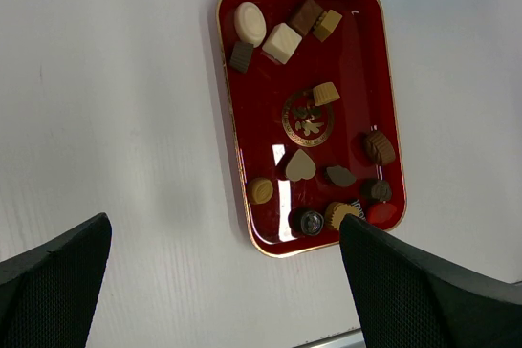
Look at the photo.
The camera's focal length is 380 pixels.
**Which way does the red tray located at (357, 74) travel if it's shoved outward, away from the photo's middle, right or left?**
right

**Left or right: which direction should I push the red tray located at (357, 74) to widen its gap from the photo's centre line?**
right

